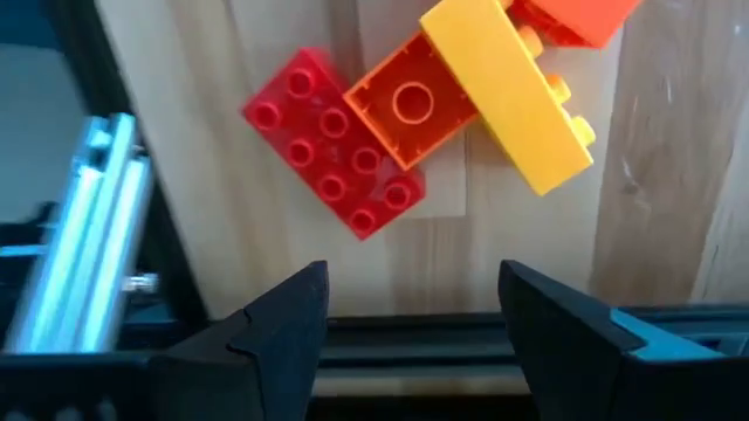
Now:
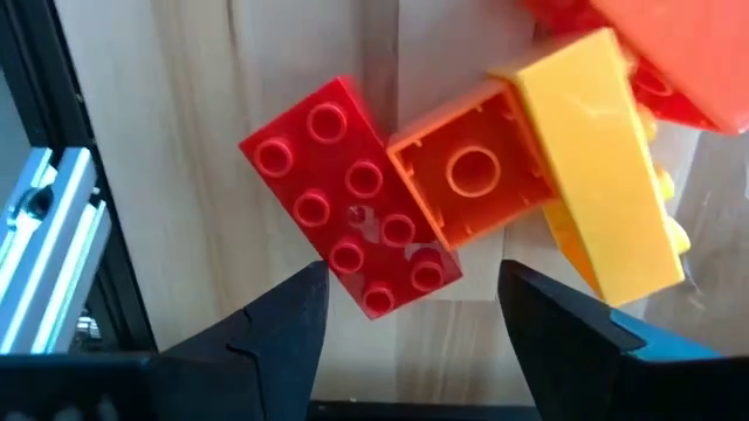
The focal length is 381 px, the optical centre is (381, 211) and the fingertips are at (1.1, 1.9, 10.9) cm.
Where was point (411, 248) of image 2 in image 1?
[379, 173]
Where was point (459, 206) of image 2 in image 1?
[408, 132]
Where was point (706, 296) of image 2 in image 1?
[649, 195]
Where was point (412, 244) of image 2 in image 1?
[379, 170]
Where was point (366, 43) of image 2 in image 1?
[334, 11]
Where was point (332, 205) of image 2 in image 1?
[314, 147]
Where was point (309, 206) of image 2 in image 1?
[296, 150]
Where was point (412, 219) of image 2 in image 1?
[375, 149]
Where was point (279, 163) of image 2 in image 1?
[270, 119]
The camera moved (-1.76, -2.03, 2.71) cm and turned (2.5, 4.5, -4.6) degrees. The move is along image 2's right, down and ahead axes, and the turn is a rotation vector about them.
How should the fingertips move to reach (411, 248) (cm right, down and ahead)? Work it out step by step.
Match in image 1: (379, 173)
Lens distortion: small
Corrected for the turn = (379, 173) rotated by (-2.5, -4.5, 4.6) degrees = (351, 188)
Shift in x = 351 − 411 = -60 px
Pixels from centre = 351 − 381 = -30 px
Depth = (focal length × move right − pixels from centre × move ahead) / shift = (381 × (-1.76) − (-30) × 2.71) / (-60) = (-670.56 − (-81.3)) / (-60) = -589.26 / (-60) = 9.8 cm
Right of the camera = (x − centre x) × depth / focal length = (411 − 381) × 9.8 / 381 = 0.8 cm
Down from the camera = (y − centre y) × depth / focal length = (248 − 211) × 9.8 / 381 = 1.0 cm
From the fingertips = (right, down, depth) − fingertips = (0.8, 1.0, 9.8) − (1.1, 1.9, 10.9) = (-0.3, -0.9, -1.1) cm
Is that point where the fingertips would close? maybe
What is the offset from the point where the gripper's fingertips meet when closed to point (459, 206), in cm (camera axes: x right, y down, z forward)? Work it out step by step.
Match in image 1: (408, 132)
Lens distortion: small
Corrected for the turn = (408, 132) rotated by (-2.5, -4.5, 4.6) degrees = (383, 151)
Shift in x = 383 − 459 = -76 px
Pixels from centre = 383 − 381 = 2 px
Depth = (focal length × move right − pixels from centre × move ahead) / shift = (381 × (-1.76) − 2 × 2.71) / (-76) = (-670.56 − 5.42) / (-76) = -675.98 / (-76) = 8.9 cm
Right of the camera = (x − centre x) × depth / focal length = (459 − 381) × 8.9 / 381 = 1.8 cm
Down from the camera = (y − centre y) × depth / focal length = (206 − 211) × 8.9 / 381 = -0.1 cm
From the fingertips = (right, down, depth) − fingertips = (1.8, -0.1, 8.9) − (1.1, 1.9, 10.9) = (0.7, -2.0, -2.0) cm
Is that point where the fingertips would close? no
